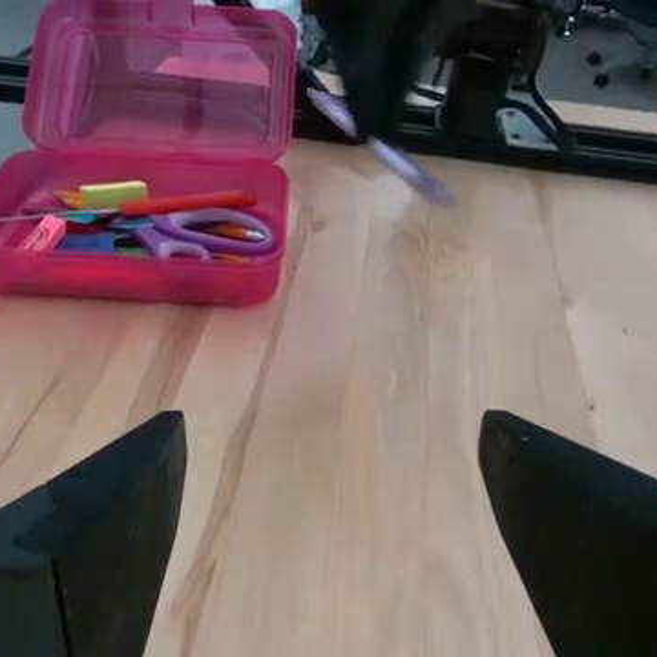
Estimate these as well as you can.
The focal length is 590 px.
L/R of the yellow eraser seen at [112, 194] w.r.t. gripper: Left
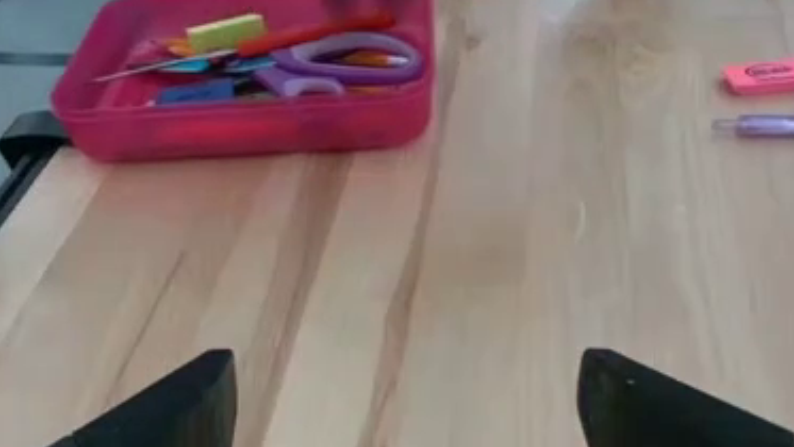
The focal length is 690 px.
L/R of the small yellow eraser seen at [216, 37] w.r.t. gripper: Left
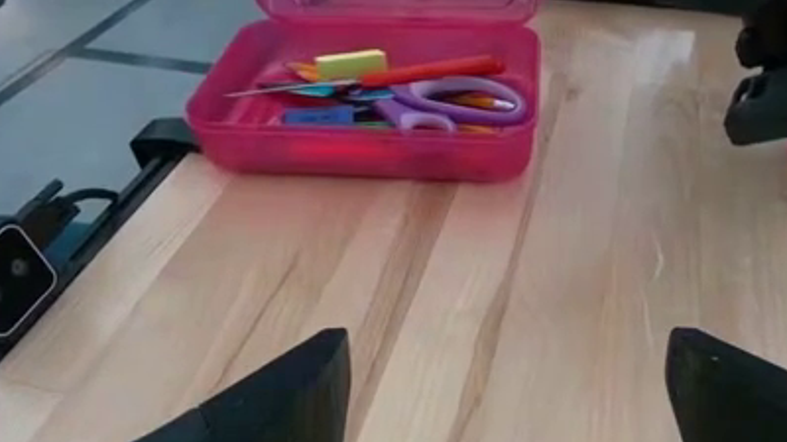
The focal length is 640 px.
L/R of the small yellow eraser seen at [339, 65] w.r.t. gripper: Left
